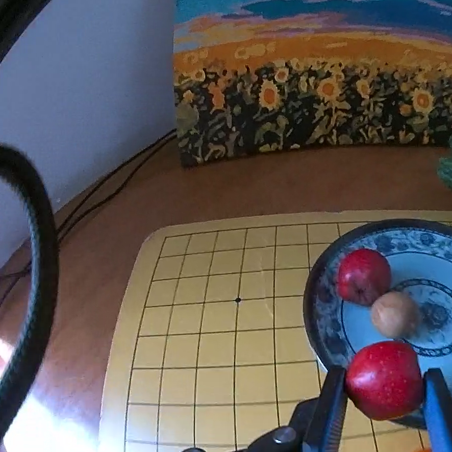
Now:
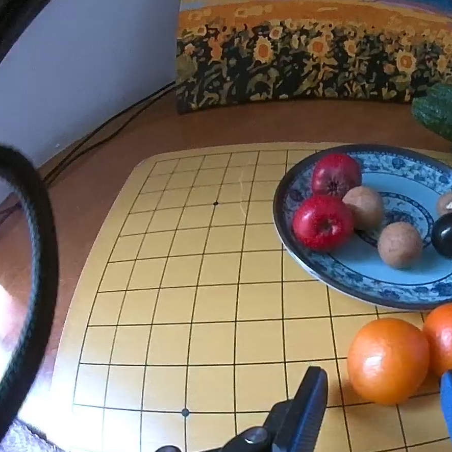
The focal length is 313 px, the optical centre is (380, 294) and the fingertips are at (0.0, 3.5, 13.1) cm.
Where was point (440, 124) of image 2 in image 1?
out of view
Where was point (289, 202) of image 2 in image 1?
[319, 306]
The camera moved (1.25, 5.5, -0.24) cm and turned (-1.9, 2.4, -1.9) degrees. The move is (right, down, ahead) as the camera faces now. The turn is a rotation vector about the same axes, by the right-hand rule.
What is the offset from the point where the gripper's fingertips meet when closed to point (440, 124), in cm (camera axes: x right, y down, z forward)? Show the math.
In image 1: out of view, so can't triangulate
Estimated depth ~ 22.8 cm
Right of the camera ~ 4.9 cm
Down from the camera ~ -14.1 cm
Offset = (right, down, depth) - fingertips = (4.9, -14.1, 22.8) - (0.0, 3.5, 13.1) = (4.9, -17.6, 9.7) cm
Between the fingers? no
